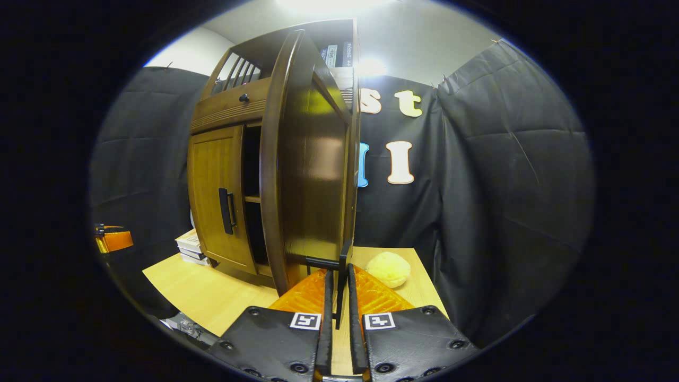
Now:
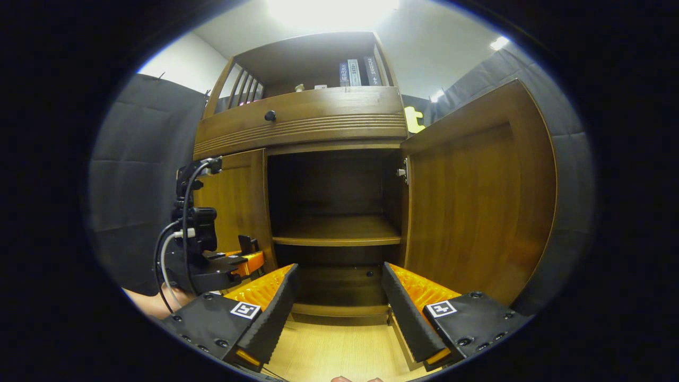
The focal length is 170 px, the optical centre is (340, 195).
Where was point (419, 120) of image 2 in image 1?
[416, 103]
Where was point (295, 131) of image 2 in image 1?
[260, 109]
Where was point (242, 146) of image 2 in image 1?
[223, 122]
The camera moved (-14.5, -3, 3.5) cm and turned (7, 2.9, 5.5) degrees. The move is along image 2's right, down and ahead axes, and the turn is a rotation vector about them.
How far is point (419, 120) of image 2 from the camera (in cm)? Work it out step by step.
In image 1: (416, 103)
Lens distortion: too large to triangulate
Depth: about 98.9 cm
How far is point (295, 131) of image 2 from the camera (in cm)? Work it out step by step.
In image 1: (260, 109)
Lens distortion: too large to triangulate
Depth: about 32.1 cm
